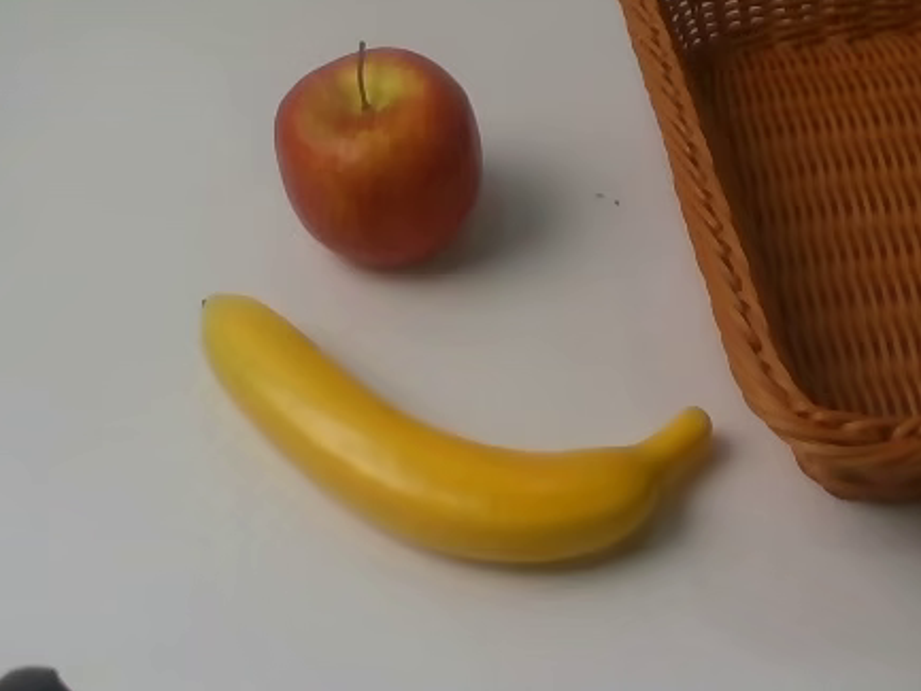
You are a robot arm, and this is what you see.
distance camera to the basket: 18 inches
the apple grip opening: 3 inches
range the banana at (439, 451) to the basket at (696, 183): 5 inches
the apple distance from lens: 18 inches
